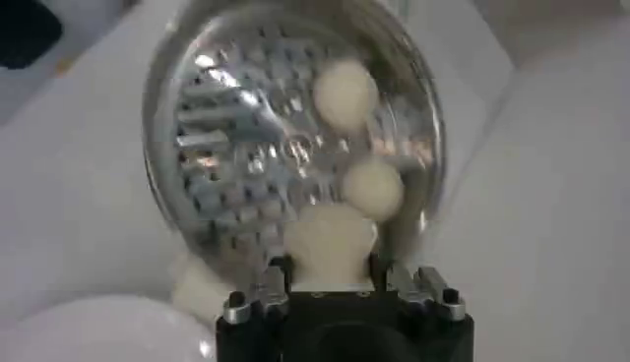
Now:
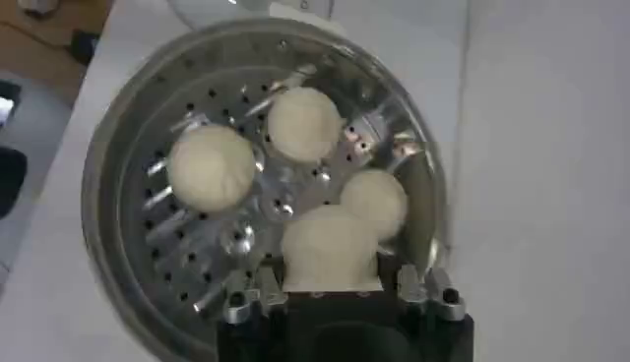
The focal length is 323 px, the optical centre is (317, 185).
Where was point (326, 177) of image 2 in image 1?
[345, 147]
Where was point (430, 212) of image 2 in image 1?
[418, 212]
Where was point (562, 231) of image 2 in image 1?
[512, 290]
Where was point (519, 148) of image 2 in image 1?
[504, 211]
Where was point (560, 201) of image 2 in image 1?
[521, 265]
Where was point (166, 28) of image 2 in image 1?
out of view
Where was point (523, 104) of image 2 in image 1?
[521, 177]
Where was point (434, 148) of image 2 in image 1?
[444, 160]
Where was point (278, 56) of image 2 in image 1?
[351, 28]
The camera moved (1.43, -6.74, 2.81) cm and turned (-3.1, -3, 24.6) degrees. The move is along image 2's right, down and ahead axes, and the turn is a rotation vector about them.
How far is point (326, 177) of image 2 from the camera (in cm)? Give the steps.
In image 1: (345, 147)
Lens distortion: small
Corrected for the turn = (345, 147) rotated by (3.1, 3, -24.6) degrees = (340, 118)
Disparity in y = 118 - 177 = -59 px
Pixels from centre = 118 - 185 = -67 px
Depth = (focal length × move down - pixels from centre × move ahead) / disparity = (323 × (-6.74) - (-67) × 2.81) / (-59) = (-2177.02 - (-188.27)) / (-59) = -1988.75 / (-59) = 33.7 cm
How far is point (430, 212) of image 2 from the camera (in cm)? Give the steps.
In image 1: (418, 212)
Lens distortion: small
Corrected for the turn = (418, 212) rotated by (3.1, 3, -24.6) degrees = (435, 146)
Disparity in y = 146 - 212 = -66 px
Pixels from centre = 146 - 185 = -39 px
Depth = (focal length × move down - pixels from centre × move ahead) / disparity = (323 × (-6.74) - (-39) × 2.81) / (-66) = (-2177.02 - (-109.59)) / (-66) = -2067.43 / (-66) = 31.3 cm
